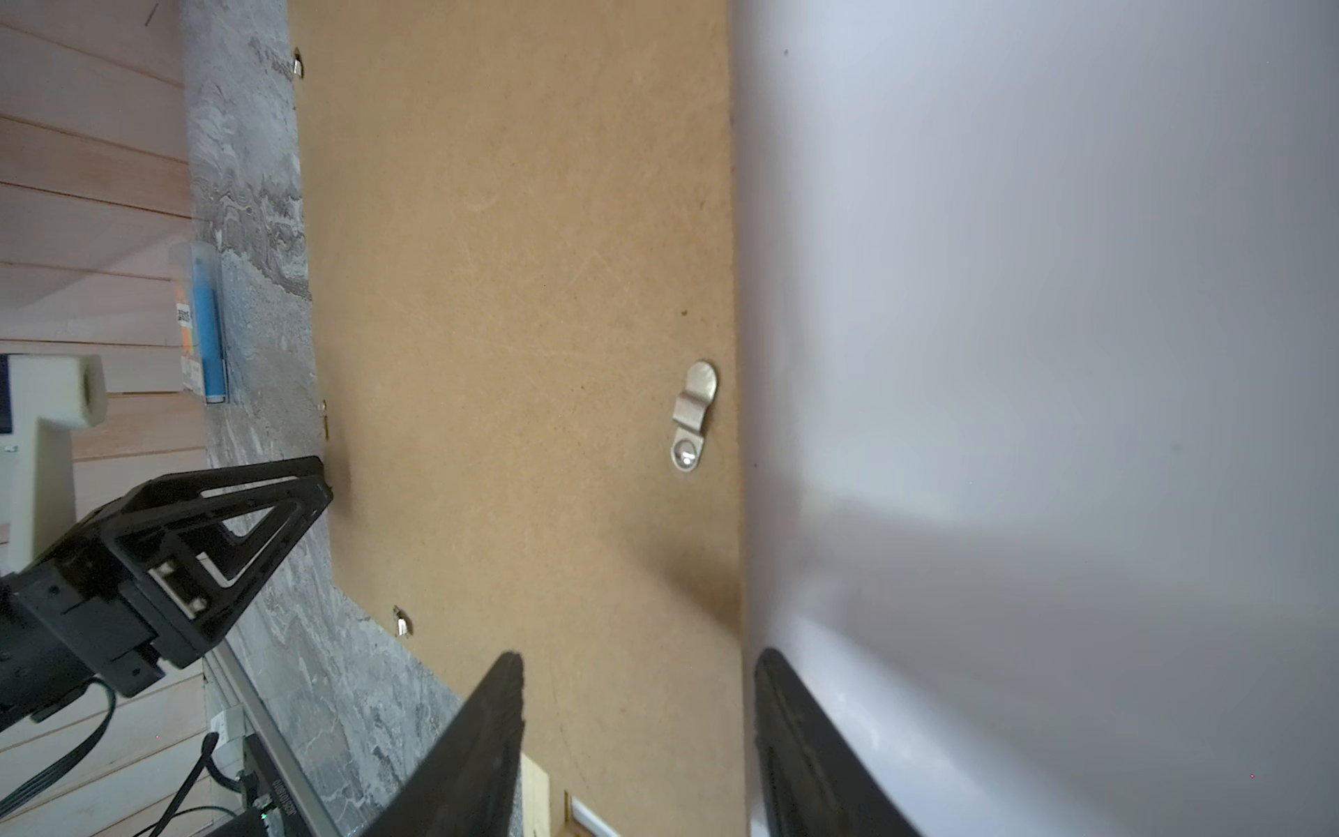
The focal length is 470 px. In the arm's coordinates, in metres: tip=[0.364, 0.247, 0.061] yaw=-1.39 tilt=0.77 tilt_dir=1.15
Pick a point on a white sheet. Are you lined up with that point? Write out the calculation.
White sheet: at (1015, 363)
Going straight down, the gripper lands at: (703, 620)
Offset right in the picture ~ 0.059 m
Offset up in the picture ~ 0.059 m
Picture right, in the arm's axes = (cos(yaw), sin(yaw)) = (cos(-1.39), sin(-1.39)) = (0.180, -0.984)
Picture up, in the arm's axes = (-sin(yaw), cos(yaw)) = (0.984, 0.180)
Move = offset right * picture right + offset up * picture up = 0.059 * (0.180, -0.984) + 0.059 * (0.984, 0.180) = (0.069, -0.047) m
New position = tip + move = (0.364, 0.247) + (0.069, -0.047) = (0.433, 0.200) m
Length of the move = sqrt(0.069**2 + (-0.047)**2) = 0.083 m
Lined up (within 0.02 m)? 0.083 >= 0.02, so no
